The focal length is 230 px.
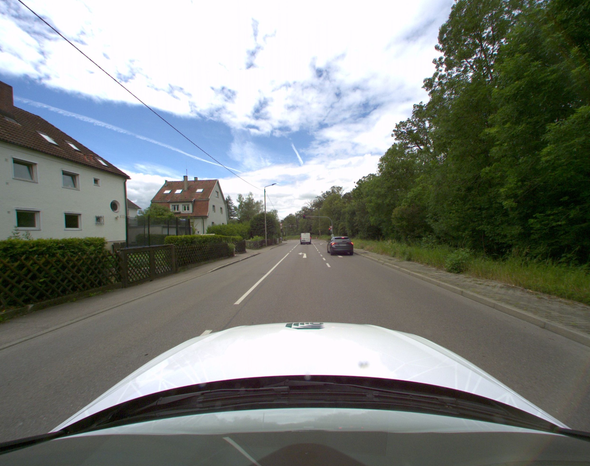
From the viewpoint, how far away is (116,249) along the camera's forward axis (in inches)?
303

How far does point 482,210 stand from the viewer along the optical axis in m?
12.8

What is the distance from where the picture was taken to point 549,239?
8766mm

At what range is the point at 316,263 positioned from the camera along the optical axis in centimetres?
1260

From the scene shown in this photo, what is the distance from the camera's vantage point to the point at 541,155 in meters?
5.83

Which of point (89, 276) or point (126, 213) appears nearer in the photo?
point (89, 276)

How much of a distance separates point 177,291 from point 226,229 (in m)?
24.3

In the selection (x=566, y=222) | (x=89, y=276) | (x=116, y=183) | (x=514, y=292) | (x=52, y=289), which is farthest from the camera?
(x=116, y=183)

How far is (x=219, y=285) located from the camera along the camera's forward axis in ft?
25.1

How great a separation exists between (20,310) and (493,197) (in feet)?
55.1

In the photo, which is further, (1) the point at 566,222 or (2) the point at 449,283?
(1) the point at 566,222

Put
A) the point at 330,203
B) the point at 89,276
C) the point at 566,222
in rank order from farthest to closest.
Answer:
the point at 330,203 → the point at 566,222 → the point at 89,276

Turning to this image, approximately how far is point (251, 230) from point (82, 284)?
33.9 metres

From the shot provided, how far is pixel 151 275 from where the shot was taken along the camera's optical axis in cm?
1121

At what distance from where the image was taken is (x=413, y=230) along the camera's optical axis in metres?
22.7

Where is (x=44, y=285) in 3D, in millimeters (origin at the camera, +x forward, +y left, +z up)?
(5588, 5859, -1228)

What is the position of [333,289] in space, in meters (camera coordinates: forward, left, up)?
(6.45, -1.08, -1.58)

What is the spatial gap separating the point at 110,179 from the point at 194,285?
18024 millimetres

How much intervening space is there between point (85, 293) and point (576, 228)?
15.6 meters

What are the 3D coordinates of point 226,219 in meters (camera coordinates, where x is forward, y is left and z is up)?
(49.53, 14.36, 2.88)

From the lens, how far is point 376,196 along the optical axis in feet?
97.0

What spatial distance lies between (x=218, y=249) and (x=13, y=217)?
10912 mm
